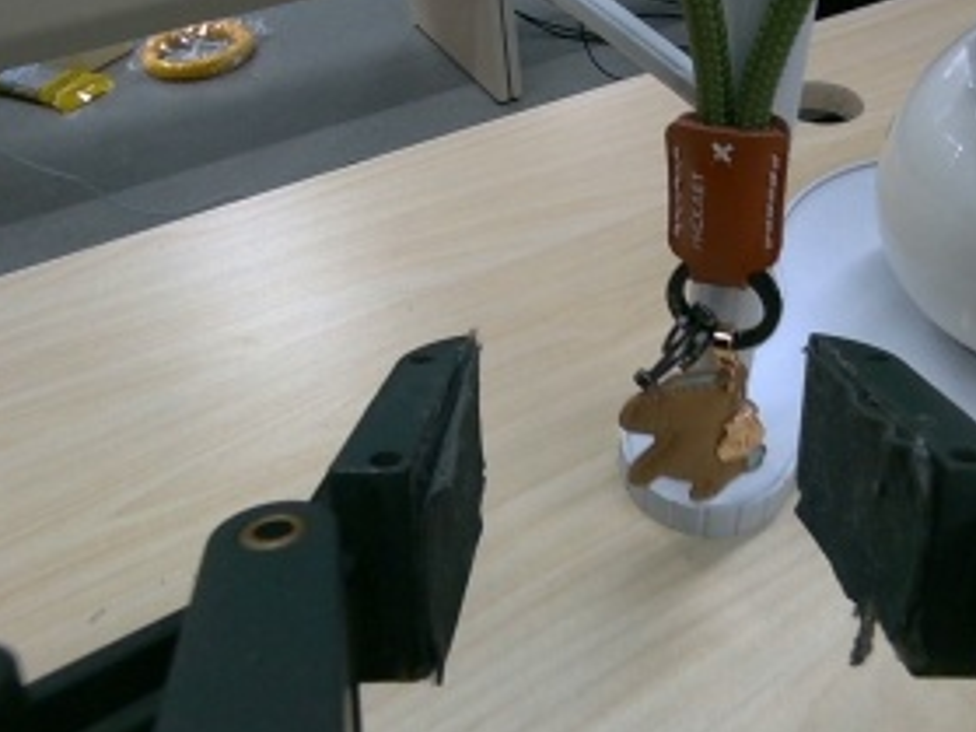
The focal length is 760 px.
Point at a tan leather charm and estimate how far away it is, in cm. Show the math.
Position in the image: (725, 162)
Endpoints: (670, 199), (782, 204)
Size in pixels = sqrt((782 - 670)^2 + (204 - 199)^2) = 112 px
Physical size ≈ 2.4 cm
Distance = focal length * physical size / size in pixels = 760 * 2.4 / 112 = 16.3 cm
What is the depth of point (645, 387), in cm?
19.8
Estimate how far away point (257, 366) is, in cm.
30.0
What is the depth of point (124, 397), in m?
0.291
